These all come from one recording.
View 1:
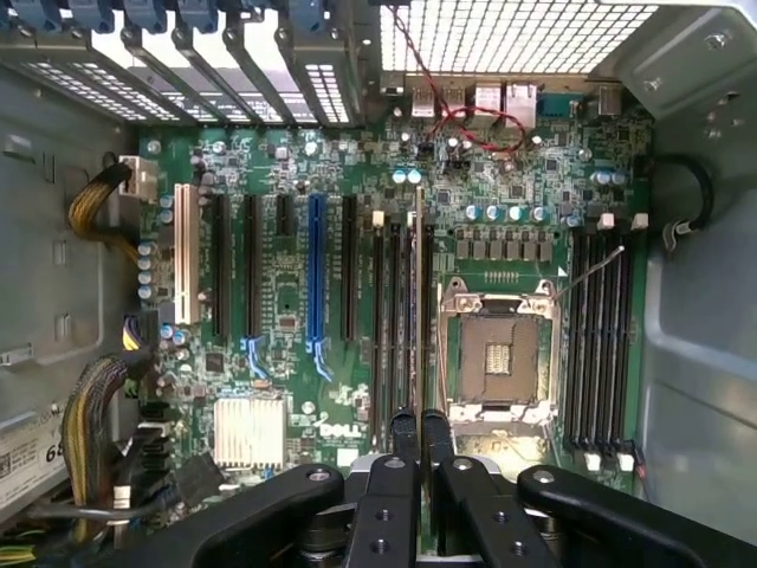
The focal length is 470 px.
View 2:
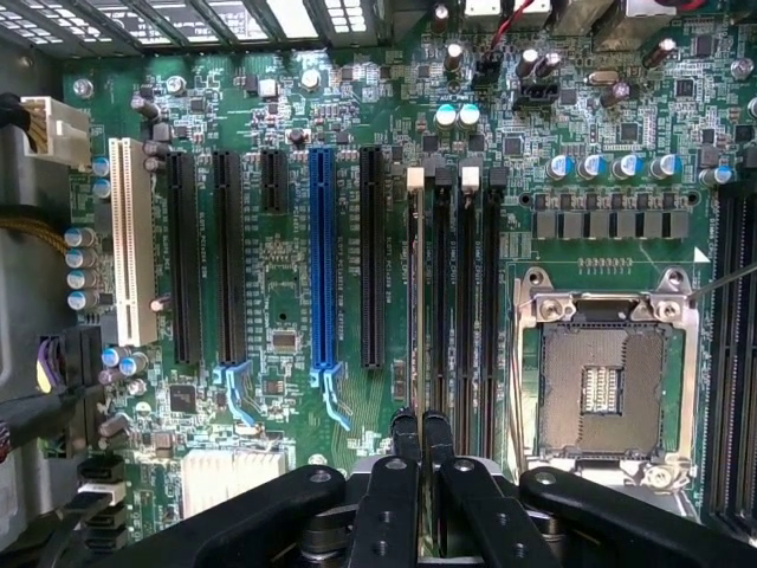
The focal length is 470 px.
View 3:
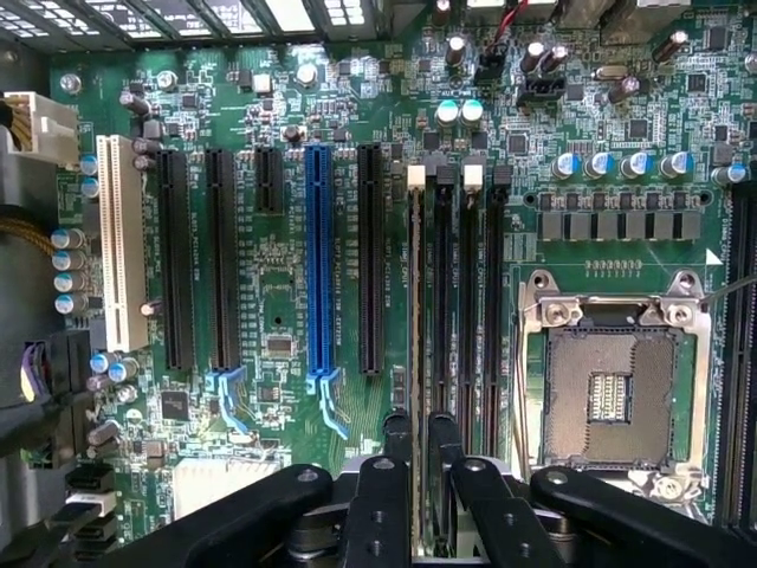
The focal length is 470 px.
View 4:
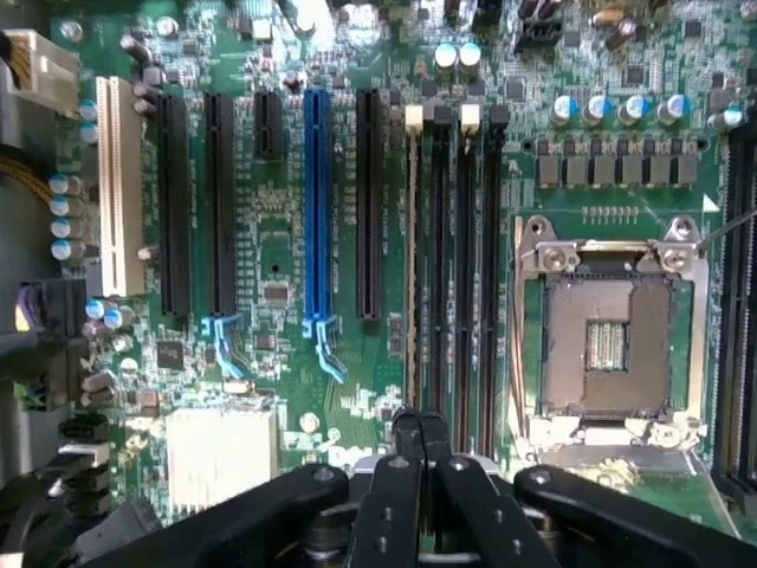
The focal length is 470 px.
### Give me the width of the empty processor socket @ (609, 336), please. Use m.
0.05 m

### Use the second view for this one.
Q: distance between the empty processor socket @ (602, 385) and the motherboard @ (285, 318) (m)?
0.14 m

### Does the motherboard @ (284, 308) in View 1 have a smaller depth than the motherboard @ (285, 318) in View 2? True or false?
false

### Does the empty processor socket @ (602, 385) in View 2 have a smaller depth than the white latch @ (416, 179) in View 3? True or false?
false

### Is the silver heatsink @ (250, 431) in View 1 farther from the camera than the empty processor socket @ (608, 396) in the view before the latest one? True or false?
true

